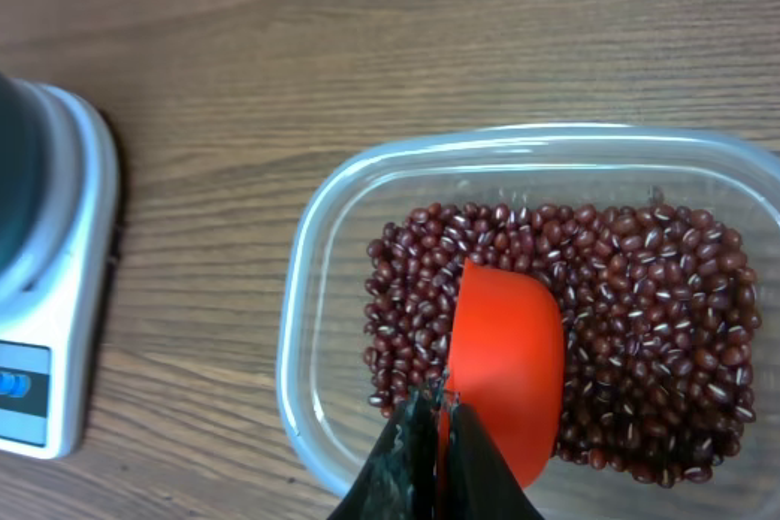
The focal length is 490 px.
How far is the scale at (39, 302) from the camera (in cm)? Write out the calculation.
True span ≈ 21.3 cm
Opposite edges: (13, 452), (72, 94)
Apparent span = √((72 - 13)² + (452 - 94)²) = 363 px
Distance from the camera = focal length · true span / apparent span = 490 · 21.3 / 363 = 28.8 cm
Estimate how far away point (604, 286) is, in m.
0.173
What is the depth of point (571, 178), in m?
0.156
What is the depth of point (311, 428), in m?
0.154
